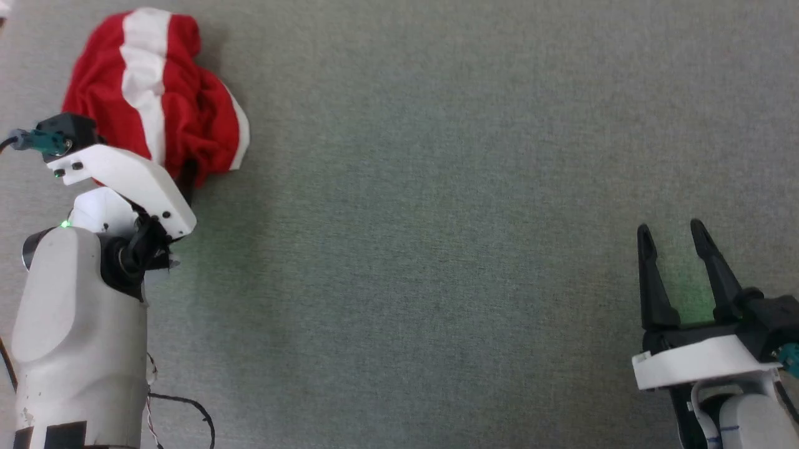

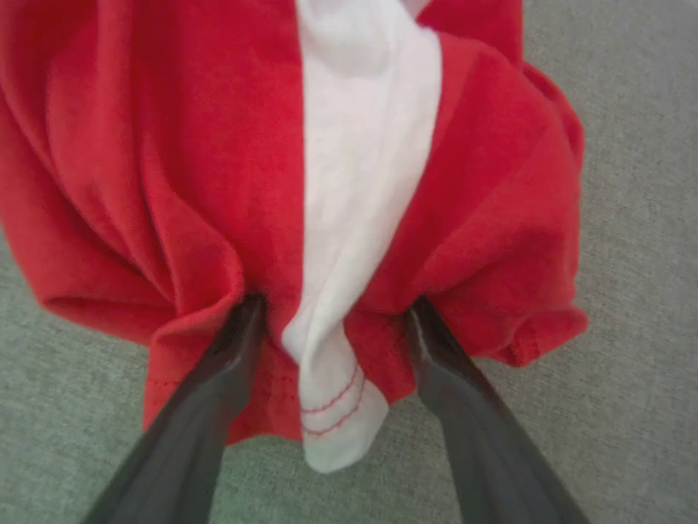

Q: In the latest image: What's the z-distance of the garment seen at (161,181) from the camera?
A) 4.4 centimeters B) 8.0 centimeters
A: B
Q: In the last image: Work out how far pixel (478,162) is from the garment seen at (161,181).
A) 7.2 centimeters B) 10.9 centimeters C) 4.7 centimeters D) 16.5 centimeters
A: A
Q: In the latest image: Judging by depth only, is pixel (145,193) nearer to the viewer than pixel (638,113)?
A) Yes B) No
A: A
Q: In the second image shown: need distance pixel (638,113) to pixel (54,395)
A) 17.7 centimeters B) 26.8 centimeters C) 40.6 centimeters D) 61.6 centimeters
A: B
